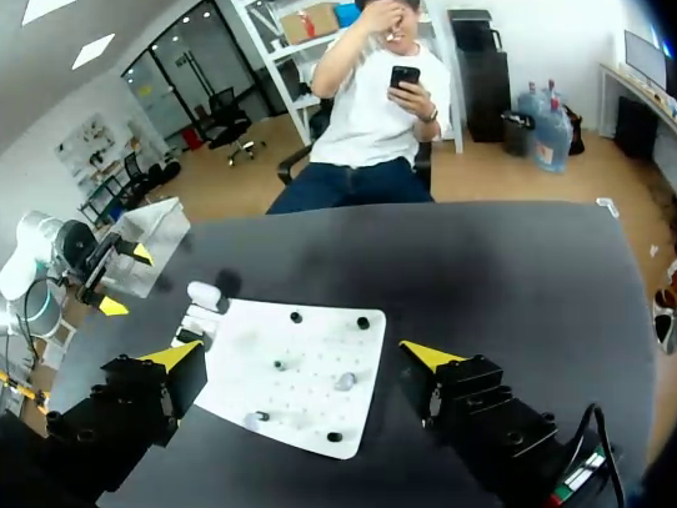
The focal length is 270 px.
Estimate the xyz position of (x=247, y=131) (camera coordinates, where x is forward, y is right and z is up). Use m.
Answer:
(3.567, -1.342, 1.885)

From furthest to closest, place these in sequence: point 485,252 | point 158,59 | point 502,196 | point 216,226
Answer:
point 158,59 → point 502,196 → point 216,226 → point 485,252

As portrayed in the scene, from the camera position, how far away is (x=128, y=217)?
62.6cm

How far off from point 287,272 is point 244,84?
4.14 meters

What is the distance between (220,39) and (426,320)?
441.3 centimetres

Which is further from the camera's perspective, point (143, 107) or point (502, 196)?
point (143, 107)

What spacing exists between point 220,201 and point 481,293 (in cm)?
244.5

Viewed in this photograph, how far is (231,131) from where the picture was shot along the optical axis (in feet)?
8.22

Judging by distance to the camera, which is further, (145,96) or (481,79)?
(145,96)

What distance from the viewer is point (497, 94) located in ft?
4.43

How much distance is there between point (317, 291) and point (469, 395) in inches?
10.76

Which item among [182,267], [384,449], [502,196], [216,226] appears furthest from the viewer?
[502,196]

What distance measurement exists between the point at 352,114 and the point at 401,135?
0.614ft

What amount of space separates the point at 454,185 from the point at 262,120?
3.37 metres

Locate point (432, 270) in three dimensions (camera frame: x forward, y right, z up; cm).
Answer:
(30.0, 11.2, -1.9)

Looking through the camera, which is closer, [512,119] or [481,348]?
[481,348]

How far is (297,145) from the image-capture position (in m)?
2.58

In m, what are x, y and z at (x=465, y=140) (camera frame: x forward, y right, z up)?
(1.789, 1.025, 0.889)

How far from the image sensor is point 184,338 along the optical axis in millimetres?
299

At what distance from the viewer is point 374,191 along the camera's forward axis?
2.714 feet

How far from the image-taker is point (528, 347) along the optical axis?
203 mm

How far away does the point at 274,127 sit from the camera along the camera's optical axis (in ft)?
10.69

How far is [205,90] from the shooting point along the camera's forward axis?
3.36 m
